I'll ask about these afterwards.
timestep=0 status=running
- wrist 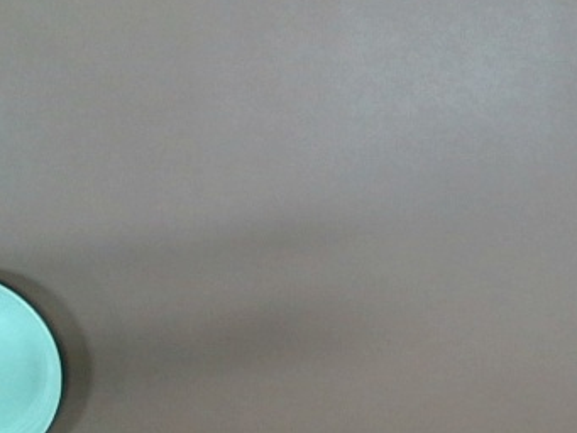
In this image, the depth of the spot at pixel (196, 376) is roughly 65.5cm.
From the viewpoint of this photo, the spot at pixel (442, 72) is 59.3cm away.
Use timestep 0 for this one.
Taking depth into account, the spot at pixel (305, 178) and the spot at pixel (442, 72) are 16.1cm apart.
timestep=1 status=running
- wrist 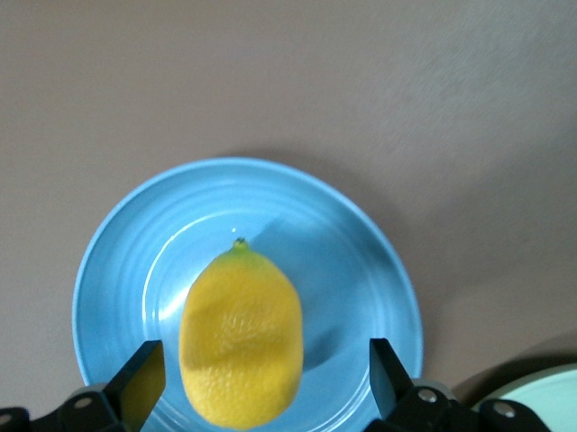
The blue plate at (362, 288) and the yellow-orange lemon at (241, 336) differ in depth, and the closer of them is the yellow-orange lemon.
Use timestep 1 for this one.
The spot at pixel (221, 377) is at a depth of 14.2cm.
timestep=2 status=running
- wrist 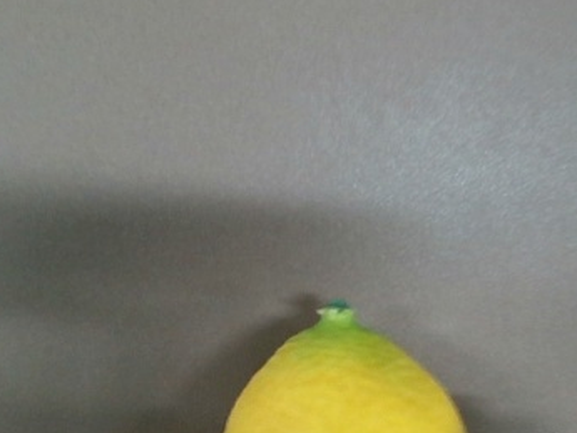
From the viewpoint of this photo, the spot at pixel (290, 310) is 17.2cm away.
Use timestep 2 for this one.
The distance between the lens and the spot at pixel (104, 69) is 17.2cm.
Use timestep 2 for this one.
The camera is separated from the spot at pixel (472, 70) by 16.6cm.
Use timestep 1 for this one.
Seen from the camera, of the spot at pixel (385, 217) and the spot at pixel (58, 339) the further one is the spot at pixel (58, 339).
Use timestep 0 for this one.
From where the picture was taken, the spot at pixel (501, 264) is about 61.3cm away.
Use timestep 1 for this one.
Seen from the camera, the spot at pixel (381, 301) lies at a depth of 18.4cm.
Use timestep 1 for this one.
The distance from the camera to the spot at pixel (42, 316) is 23.4cm.
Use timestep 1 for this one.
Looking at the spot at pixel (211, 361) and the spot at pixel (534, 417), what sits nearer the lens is the spot at pixel (534, 417).
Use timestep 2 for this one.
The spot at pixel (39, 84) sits 17.3cm from the camera.
